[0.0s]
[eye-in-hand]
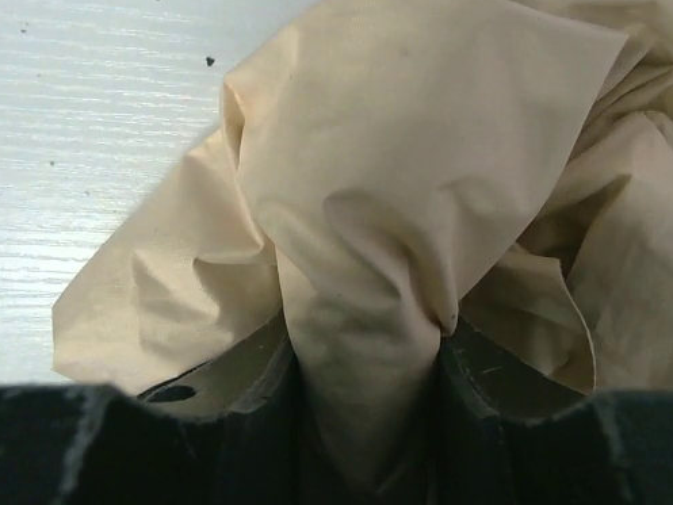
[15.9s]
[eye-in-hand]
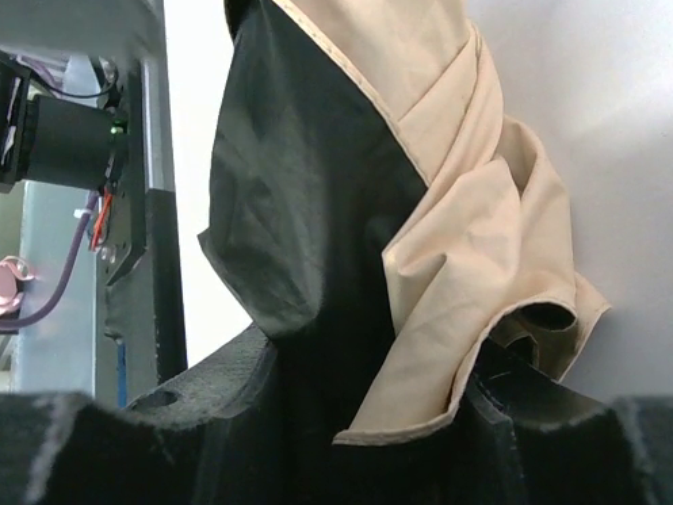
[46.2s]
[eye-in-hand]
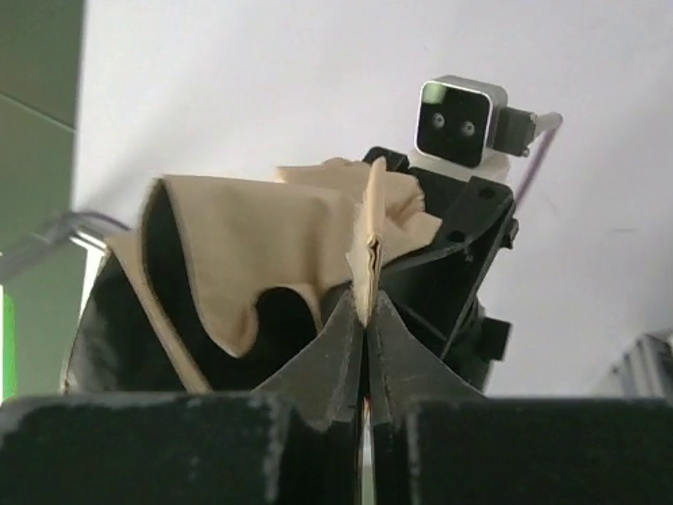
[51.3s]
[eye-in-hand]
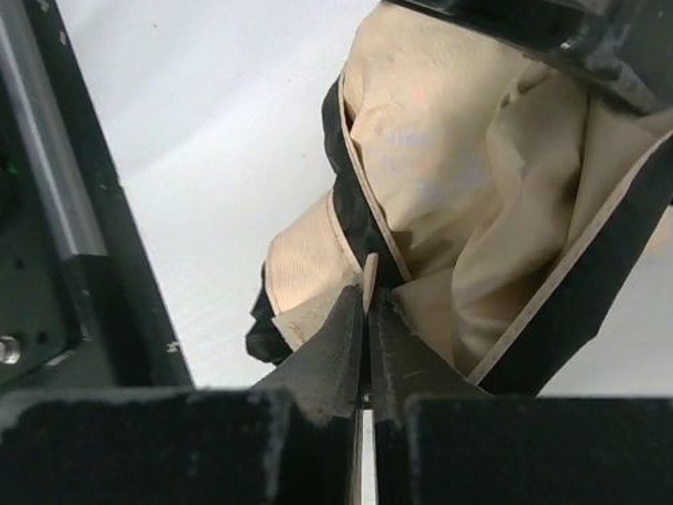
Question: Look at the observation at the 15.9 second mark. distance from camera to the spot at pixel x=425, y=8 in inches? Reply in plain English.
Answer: The depth at the spot at pixel x=425, y=8 is 4.6 in.

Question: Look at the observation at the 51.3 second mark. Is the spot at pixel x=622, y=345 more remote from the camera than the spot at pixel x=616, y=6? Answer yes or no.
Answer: Yes

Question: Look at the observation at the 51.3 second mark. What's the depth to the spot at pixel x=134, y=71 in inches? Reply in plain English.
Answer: Relative to the camera, the spot at pixel x=134, y=71 sits at a depth of 11.0 in.

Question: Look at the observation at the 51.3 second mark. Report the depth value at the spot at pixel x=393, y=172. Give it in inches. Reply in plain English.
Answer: Along the camera's viewing axis, the spot at pixel x=393, y=172 is 5.5 in out.

